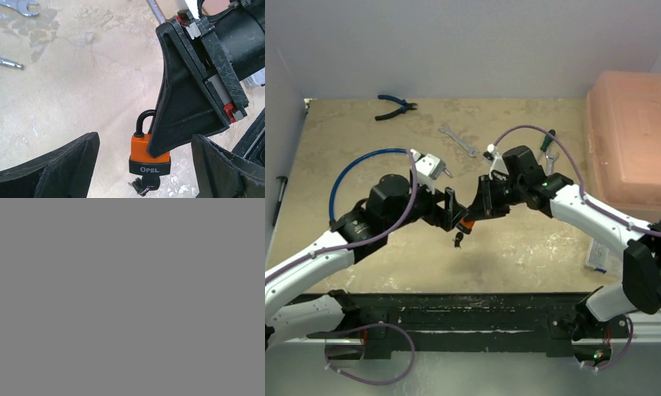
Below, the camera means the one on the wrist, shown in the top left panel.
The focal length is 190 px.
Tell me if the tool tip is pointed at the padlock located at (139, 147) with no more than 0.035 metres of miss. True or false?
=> false
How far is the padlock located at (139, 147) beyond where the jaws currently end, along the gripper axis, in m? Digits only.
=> 0.019
